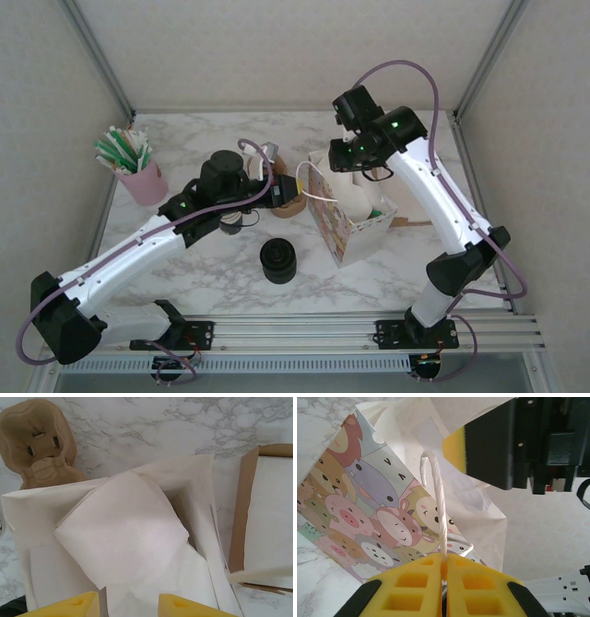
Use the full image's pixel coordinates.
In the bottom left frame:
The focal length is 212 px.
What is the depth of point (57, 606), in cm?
7.6
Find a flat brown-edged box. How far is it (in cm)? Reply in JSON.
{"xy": [264, 508], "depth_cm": 34.2}
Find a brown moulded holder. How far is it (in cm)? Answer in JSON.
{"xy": [36, 442], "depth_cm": 35.0}
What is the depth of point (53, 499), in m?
0.13
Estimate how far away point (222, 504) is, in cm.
35.4
